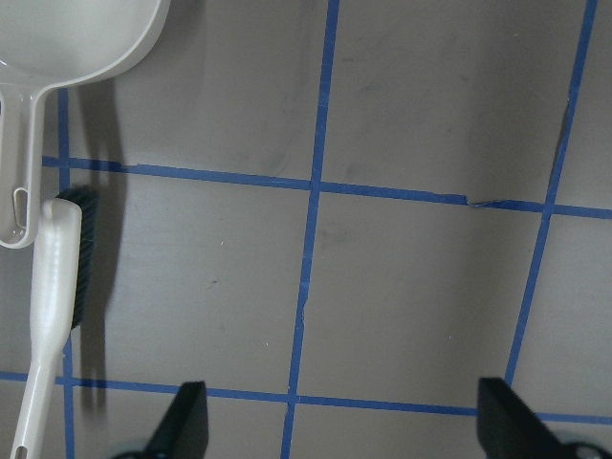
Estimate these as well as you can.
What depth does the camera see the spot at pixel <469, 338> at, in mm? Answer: 478 mm.
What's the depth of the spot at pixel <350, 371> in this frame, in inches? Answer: 19.0 in.
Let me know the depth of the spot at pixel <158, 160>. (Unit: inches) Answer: 16.9 in.
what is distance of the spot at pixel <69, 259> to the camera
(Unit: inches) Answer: 15.5 in.
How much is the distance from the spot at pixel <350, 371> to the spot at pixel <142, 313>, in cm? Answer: 22.9 cm.
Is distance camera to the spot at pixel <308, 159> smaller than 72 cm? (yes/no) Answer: Yes.
